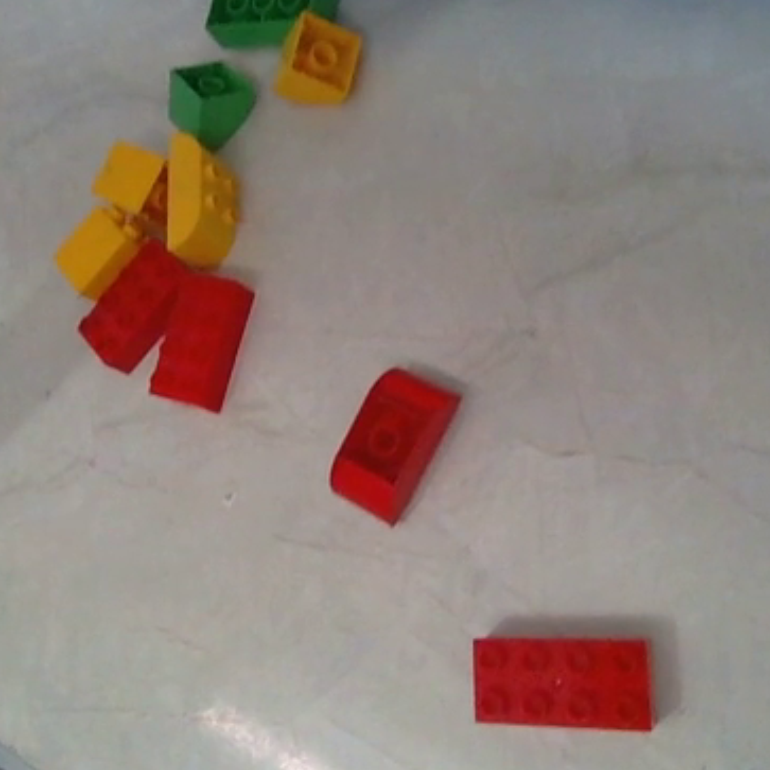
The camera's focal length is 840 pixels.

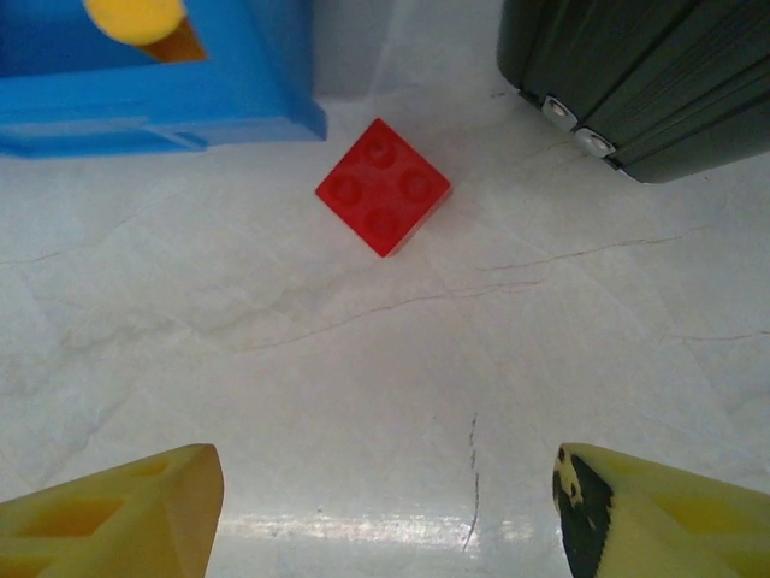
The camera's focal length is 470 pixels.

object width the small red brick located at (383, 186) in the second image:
3.3 centimeters
